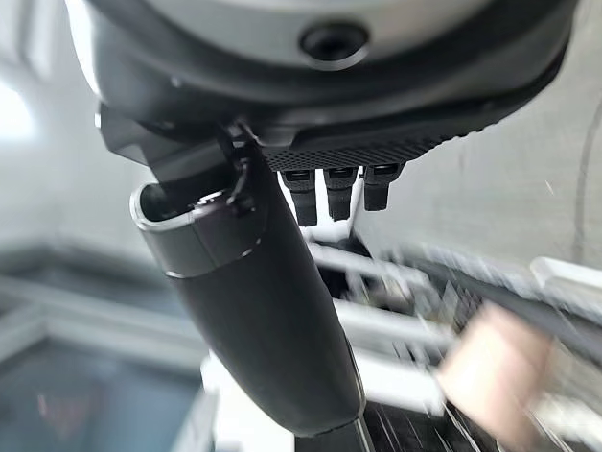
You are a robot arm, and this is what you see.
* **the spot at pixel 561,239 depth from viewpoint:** 82 cm
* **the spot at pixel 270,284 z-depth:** 7 cm
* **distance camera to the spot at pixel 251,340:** 7 cm
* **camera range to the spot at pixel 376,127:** 6 cm
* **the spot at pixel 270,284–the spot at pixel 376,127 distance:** 4 cm
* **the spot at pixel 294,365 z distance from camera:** 8 cm
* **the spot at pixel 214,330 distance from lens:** 7 cm
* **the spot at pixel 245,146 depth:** 6 cm
